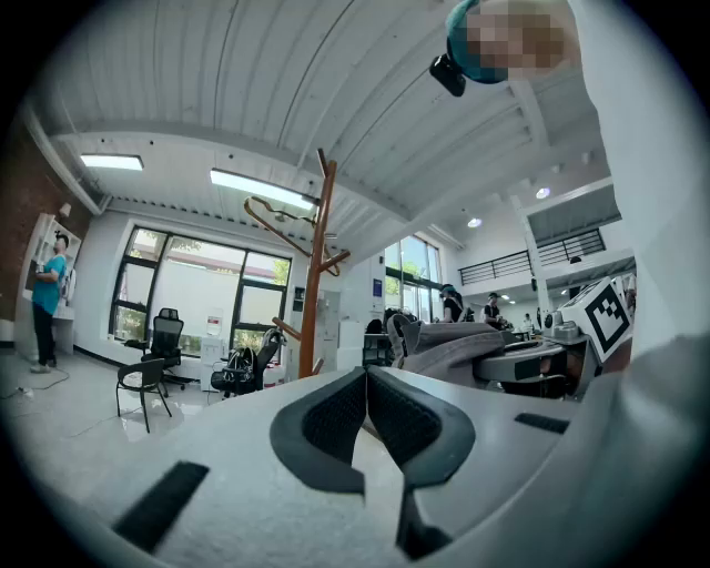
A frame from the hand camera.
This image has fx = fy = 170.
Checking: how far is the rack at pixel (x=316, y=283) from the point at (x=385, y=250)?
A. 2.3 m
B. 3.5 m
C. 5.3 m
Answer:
B
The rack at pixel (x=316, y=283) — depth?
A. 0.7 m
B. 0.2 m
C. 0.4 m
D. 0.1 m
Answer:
C
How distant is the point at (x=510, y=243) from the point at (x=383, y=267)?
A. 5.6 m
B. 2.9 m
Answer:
B
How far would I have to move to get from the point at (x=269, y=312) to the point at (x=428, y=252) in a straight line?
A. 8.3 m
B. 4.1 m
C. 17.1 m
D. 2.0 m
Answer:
B
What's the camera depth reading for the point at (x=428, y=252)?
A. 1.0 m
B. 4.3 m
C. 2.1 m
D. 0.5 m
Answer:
B
